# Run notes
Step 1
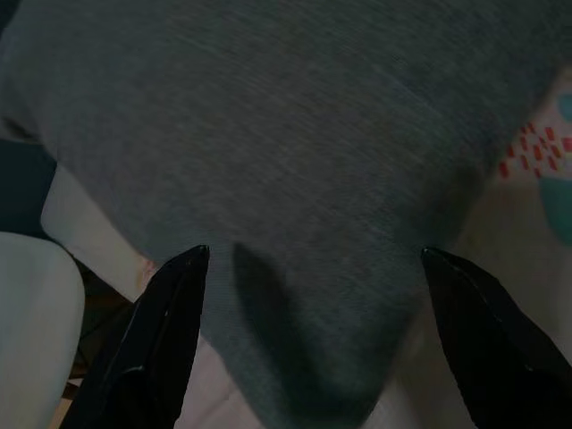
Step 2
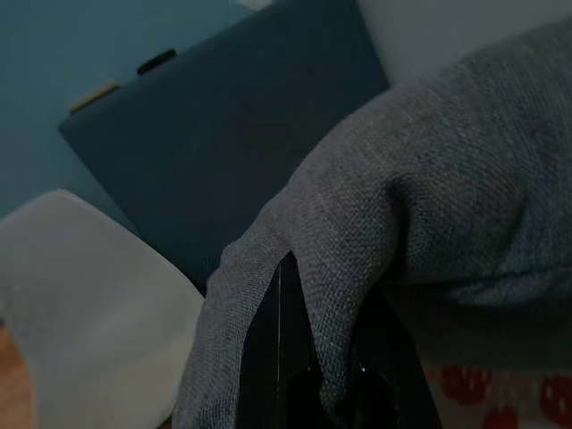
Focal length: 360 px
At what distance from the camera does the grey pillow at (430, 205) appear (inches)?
Estimated at 2.8 in.
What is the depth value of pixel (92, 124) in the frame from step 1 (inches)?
Approximately 6.6 in.
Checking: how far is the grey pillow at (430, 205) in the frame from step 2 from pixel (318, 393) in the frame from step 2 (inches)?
Estimated: 1.7 in.
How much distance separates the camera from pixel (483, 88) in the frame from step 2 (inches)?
The depth is 3.0 in.
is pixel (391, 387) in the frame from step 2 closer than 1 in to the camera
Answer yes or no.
No.
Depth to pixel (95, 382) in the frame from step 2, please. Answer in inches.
I'd say 32.0 in.
